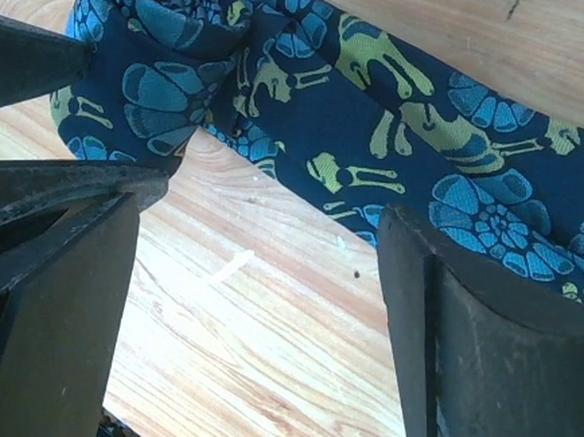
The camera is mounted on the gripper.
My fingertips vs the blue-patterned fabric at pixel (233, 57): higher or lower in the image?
lower
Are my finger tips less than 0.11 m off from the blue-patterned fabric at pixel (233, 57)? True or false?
true
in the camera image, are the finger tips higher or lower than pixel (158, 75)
lower
